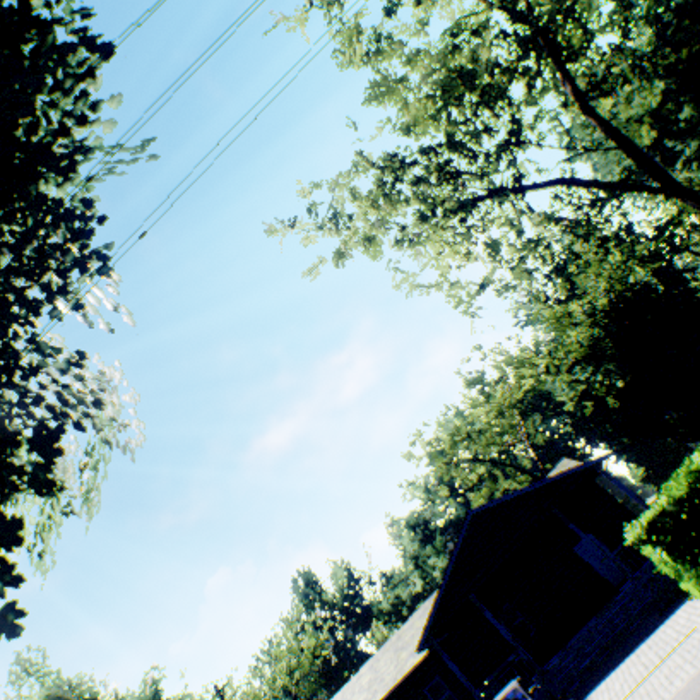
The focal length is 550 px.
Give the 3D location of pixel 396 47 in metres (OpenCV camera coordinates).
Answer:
(1.63, -11.49, 20.56)

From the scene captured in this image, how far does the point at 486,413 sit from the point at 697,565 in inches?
2132

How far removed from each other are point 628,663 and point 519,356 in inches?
2237

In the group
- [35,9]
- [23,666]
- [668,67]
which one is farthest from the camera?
[23,666]

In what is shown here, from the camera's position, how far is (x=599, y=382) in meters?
56.8

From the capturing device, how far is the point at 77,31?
8038 millimetres

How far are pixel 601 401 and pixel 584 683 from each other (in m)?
41.7

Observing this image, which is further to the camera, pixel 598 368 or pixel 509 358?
pixel 509 358

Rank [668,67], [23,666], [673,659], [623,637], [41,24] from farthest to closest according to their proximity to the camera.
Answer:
[23,666] > [668,67] > [623,637] > [673,659] > [41,24]

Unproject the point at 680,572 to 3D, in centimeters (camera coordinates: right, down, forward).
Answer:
(806, 547, 1502)

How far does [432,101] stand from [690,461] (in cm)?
2969

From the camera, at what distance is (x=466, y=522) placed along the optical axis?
2464 cm

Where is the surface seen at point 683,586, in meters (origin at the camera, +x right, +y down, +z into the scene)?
(8.26, 5.89, 15.25)

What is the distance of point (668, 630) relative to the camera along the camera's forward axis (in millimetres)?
16752

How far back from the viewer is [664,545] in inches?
589

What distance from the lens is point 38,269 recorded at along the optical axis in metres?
9.44

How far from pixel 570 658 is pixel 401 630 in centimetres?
1355

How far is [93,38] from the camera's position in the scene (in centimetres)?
785

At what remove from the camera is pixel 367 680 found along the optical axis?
31147 mm

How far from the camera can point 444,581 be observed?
24152 millimetres

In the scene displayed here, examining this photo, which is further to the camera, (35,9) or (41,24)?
(35,9)

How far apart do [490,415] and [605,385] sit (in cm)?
1357

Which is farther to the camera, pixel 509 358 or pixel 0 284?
pixel 509 358
